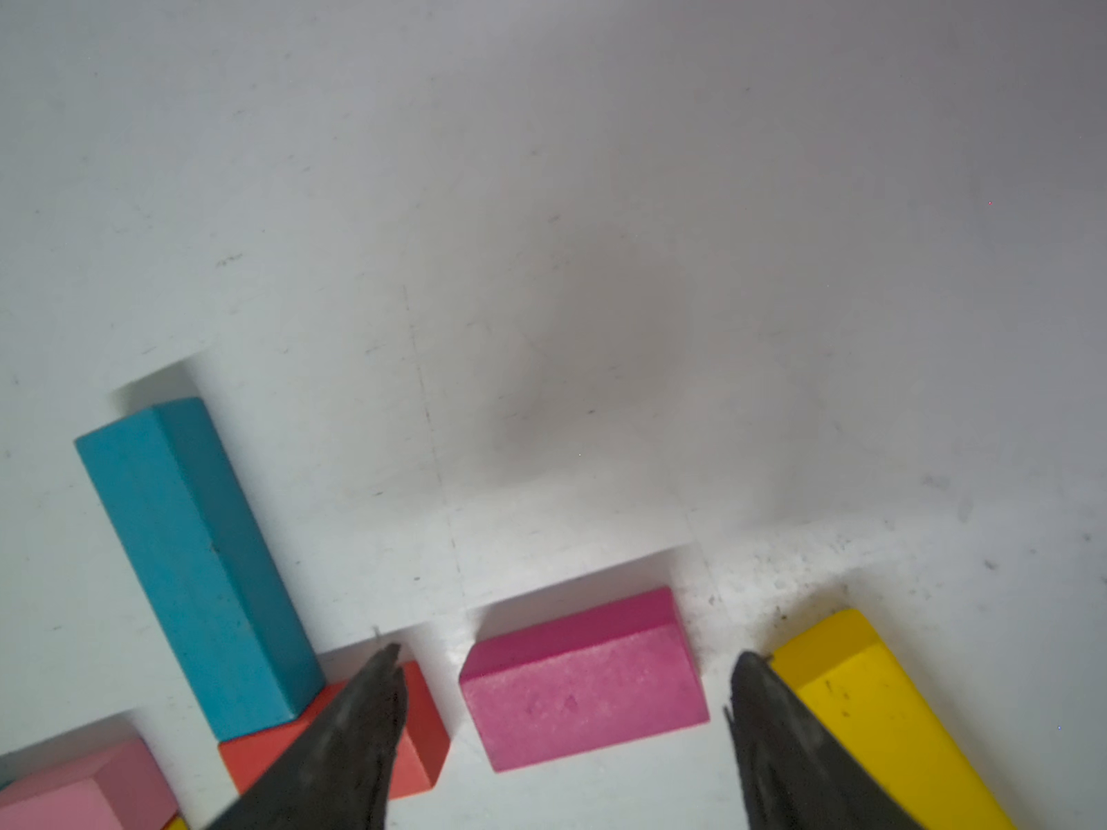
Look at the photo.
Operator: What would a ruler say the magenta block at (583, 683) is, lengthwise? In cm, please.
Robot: I'd put the magenta block at (583, 683) at 5.9cm.
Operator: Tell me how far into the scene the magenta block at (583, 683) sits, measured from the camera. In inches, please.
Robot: Close to 4.6in.
